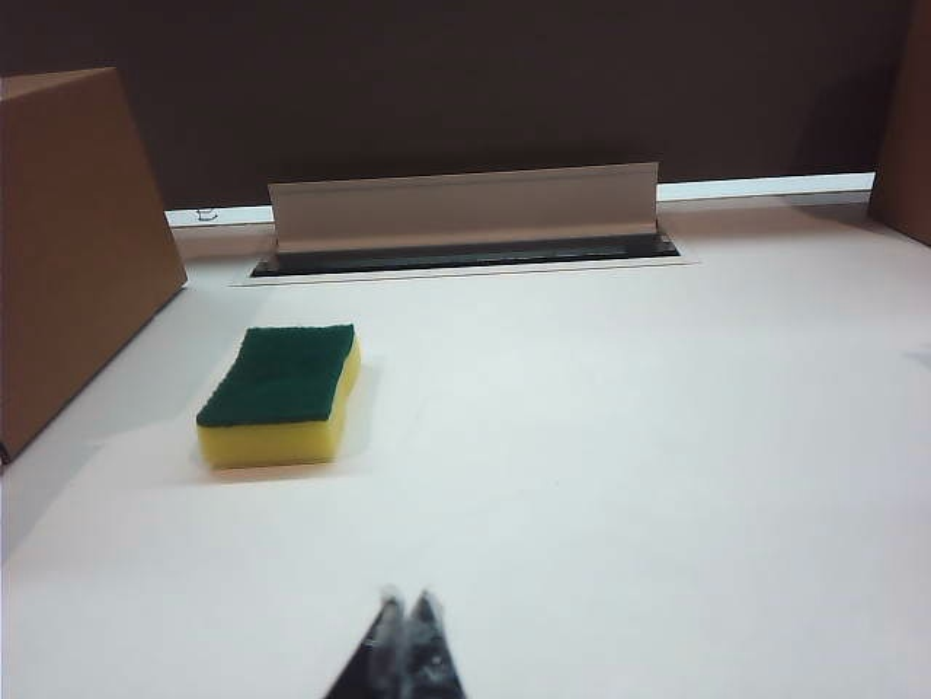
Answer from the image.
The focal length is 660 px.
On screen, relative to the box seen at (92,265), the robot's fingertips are lower.
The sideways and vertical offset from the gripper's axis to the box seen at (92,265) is 252 mm to the left and 103 mm down.
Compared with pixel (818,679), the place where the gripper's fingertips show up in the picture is higher.
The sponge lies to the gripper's left.
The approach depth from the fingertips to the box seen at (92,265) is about 338 mm.
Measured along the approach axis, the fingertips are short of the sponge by 213 mm.
